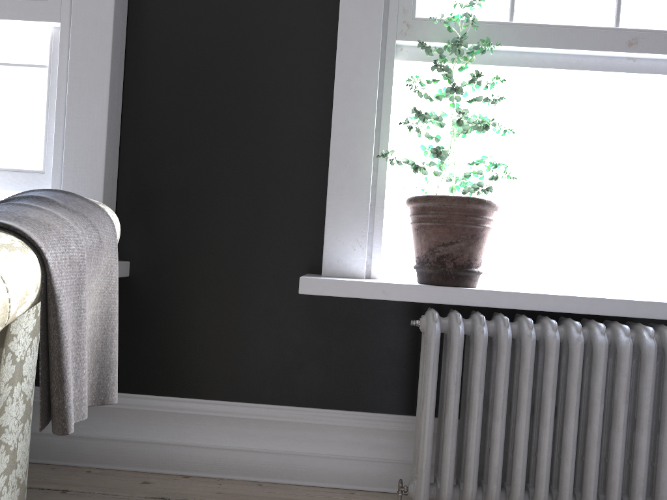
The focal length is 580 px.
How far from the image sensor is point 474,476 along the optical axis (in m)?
2.12

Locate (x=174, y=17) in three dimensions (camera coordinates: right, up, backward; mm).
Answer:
(-692, 1064, -2520)

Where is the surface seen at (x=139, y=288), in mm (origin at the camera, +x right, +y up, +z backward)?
(-858, -117, -2548)

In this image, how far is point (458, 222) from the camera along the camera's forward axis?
2164 millimetres

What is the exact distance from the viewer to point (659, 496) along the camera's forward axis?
2.10 metres

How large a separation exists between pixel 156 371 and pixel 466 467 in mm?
1367

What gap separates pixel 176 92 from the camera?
8.29ft

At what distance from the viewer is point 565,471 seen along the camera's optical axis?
6.92 feet

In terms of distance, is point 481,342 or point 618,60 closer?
point 481,342

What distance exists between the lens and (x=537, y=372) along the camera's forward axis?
222 cm

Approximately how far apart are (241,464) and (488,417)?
107 centimetres

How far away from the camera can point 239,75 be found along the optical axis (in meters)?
2.51

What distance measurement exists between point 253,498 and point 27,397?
107 centimetres

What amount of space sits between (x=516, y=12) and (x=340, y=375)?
1.69 meters

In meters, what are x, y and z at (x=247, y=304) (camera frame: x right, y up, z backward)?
(-0.38, -0.19, -2.53)

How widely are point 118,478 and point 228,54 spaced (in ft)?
6.15

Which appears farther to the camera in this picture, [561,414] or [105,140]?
[105,140]

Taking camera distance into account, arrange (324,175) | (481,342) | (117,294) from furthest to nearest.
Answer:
(324,175), (481,342), (117,294)

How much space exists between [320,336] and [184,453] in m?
0.78

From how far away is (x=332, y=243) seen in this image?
237cm

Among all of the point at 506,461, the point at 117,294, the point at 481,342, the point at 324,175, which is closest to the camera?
the point at 117,294

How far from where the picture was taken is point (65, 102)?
2442mm
